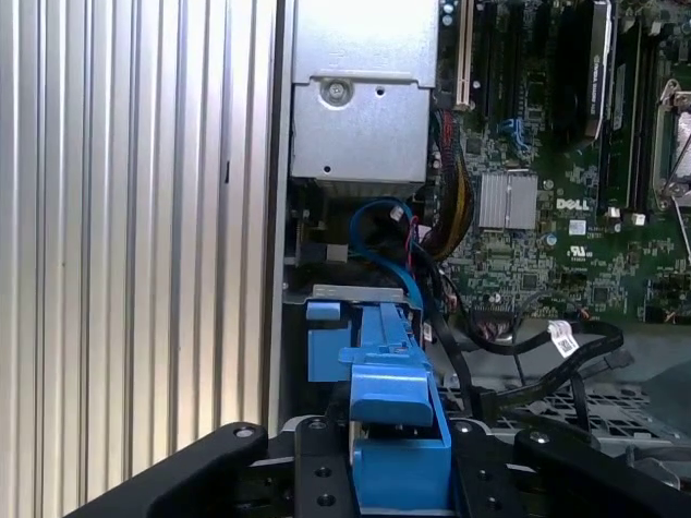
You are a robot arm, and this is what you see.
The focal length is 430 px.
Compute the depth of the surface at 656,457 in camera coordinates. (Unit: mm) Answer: Estimated at 233 mm.
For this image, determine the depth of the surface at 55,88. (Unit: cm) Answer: Maybe 36.6 cm.
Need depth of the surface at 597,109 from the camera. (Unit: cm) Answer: It's roughly 26.8 cm from the lens.
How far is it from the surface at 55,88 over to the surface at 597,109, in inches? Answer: approx 16.6 in
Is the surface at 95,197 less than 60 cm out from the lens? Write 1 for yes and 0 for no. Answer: 1
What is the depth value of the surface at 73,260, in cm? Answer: Approximately 37.3 cm.
